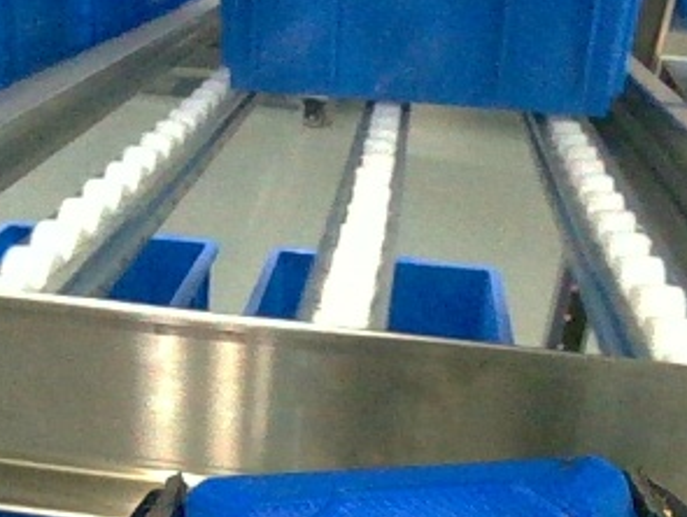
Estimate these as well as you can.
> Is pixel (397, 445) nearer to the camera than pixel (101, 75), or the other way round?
pixel (397, 445)
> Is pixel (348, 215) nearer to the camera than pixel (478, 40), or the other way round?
pixel (348, 215)
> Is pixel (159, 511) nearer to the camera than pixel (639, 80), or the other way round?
pixel (159, 511)
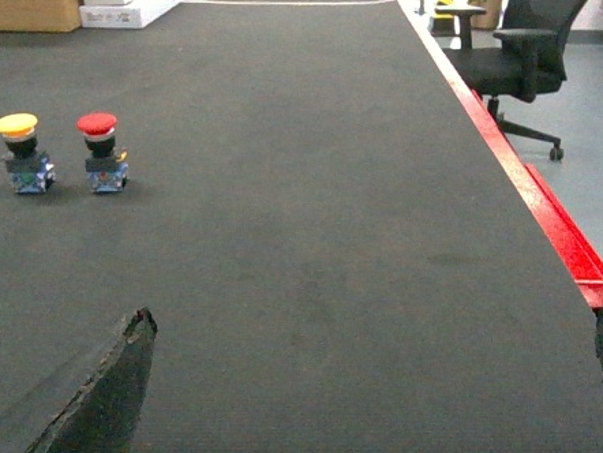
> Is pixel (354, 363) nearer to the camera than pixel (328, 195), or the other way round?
pixel (354, 363)
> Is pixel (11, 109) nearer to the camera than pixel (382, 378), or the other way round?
pixel (382, 378)
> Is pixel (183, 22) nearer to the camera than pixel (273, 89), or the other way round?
pixel (273, 89)
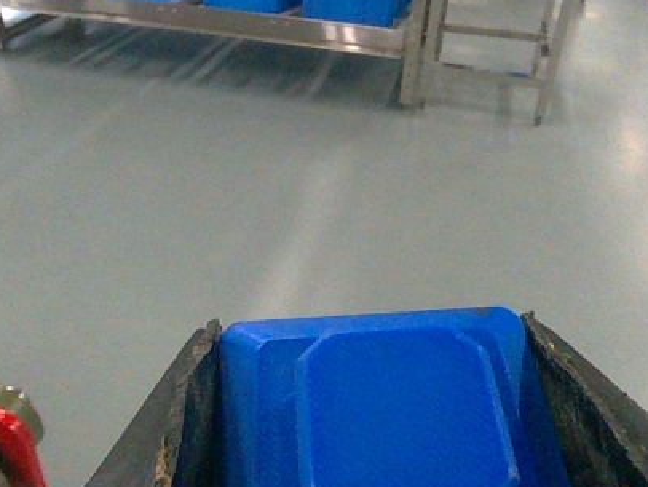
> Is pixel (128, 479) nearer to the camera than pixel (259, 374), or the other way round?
pixel (128, 479)
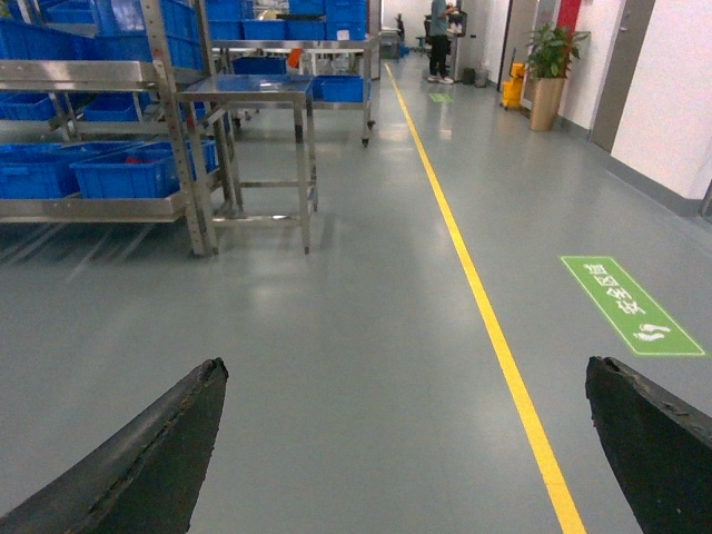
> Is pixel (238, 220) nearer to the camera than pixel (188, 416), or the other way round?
pixel (188, 416)
